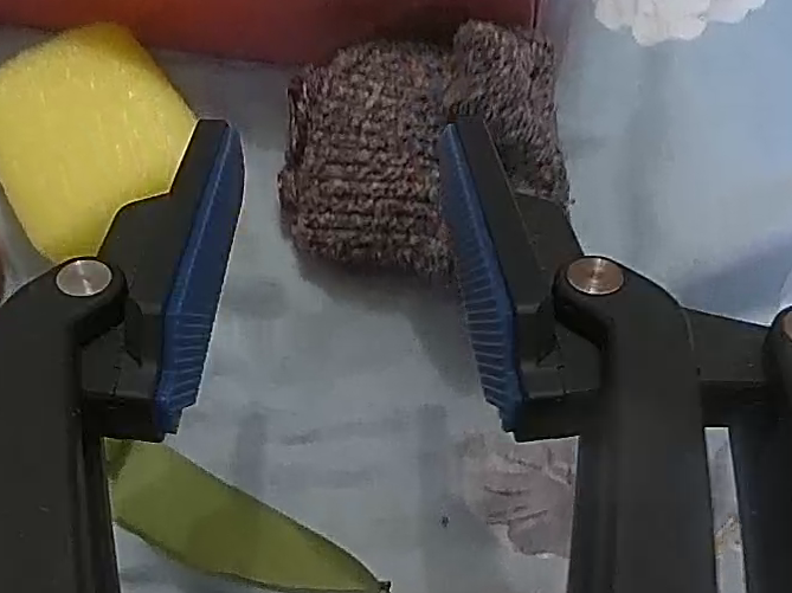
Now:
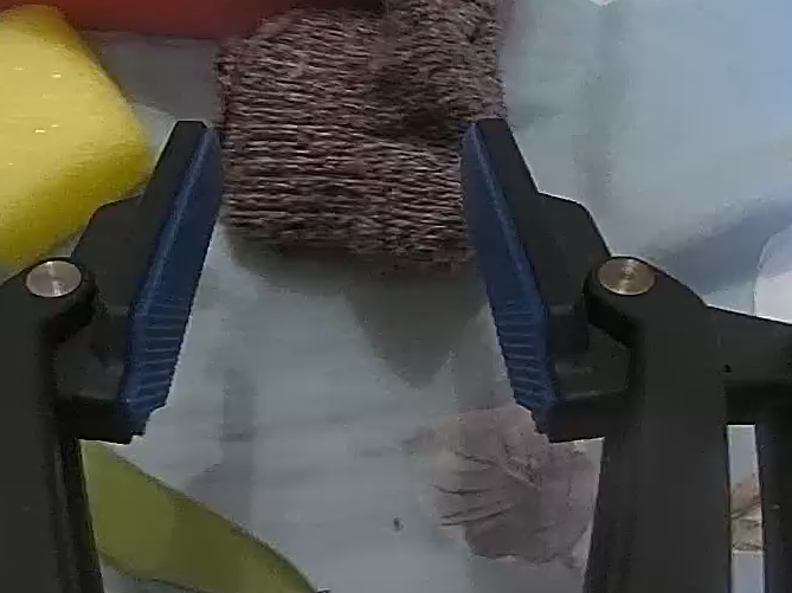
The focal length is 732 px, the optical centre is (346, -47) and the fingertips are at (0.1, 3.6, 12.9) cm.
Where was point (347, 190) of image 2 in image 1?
[416, 214]
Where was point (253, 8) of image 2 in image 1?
[326, 38]
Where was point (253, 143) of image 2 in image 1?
[328, 168]
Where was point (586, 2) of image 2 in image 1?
[632, 43]
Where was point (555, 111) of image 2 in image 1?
[602, 144]
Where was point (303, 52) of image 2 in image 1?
[377, 84]
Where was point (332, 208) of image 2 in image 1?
[401, 230]
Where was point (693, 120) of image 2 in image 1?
[727, 157]
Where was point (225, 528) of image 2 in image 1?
[287, 524]
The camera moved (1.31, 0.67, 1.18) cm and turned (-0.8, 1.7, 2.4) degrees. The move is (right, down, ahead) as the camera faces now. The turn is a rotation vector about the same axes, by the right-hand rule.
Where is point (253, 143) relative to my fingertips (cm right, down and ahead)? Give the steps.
Same point in image 1: (328, 168)
Lens distortion: small
With the camera's turn undone = (328, 168) rotated by (0.8, -1.7, -2.4) degrees = (315, 158)
Shift in x = 315 - 253 = 62 px
Pixels from centre = 315 - 346 = -31 px
Depth = (focal length · move right - pixels from centre · move ahead) / shift = (732 · 1.31 - (-31) · 1.18) / 62 = (958.92 - (-36.58)) / 62 = 995.5 / 62 = 16.1 cm
Right of the camera = (x - centre x) · depth / focal length = (253 - 346) · 16.1 / 732 = -2.0 cm
Down from the camera = (y - centre y) · depth / focal length = (143 - (-47)) · 16.1 / 732 = 4.2 cm
From the fingertips = (right, down, depth) - fingertips = (-2.0, 4.2, 16.1) - (0.1, 3.6, 12.9) = (-2.1, 0.6, 3.2) cm
Would the fingertips close on that exact spot? no
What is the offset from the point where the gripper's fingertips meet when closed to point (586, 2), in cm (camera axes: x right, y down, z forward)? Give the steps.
Same point in image 1: (632, 43)
Lens distortion: too large to triangulate
Depth ≈ 19.4 cm
Right of the camera ≈ 6.6 cm
Down from the camera ≈ 1.4 cm
From the fingertips = (right, down, depth) - fingertips = (6.6, 1.4, 19.4) - (0.1, 3.6, 12.9) = (6.5, -2.2, 6.5) cm
Would the fingertips close on that exact spot? no
